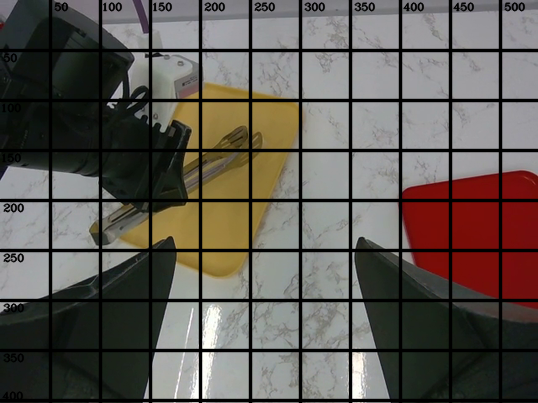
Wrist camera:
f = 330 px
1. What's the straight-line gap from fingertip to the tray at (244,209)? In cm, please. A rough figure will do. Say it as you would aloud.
thirty-four centimetres
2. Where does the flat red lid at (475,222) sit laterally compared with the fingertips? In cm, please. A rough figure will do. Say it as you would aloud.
right twenty-seven centimetres
